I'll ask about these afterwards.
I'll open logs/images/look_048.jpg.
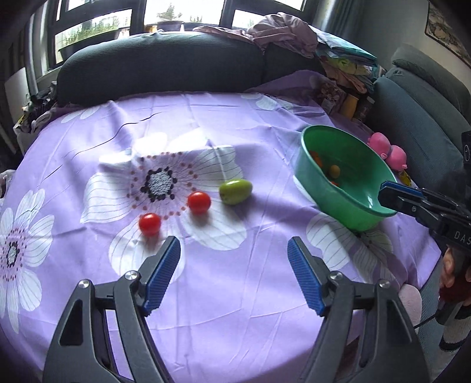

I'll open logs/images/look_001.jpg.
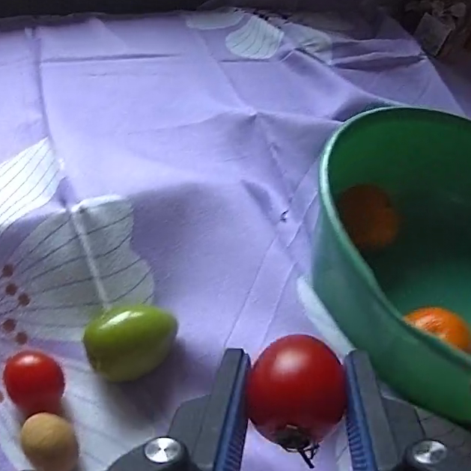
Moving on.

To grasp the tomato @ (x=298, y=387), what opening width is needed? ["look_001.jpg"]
about 2.6 cm

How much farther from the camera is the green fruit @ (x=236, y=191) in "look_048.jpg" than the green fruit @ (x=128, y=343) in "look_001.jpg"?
3.9 cm

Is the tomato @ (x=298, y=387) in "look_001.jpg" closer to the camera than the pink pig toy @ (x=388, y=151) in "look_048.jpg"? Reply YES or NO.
YES

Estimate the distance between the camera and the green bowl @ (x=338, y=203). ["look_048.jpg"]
about 19.0 cm

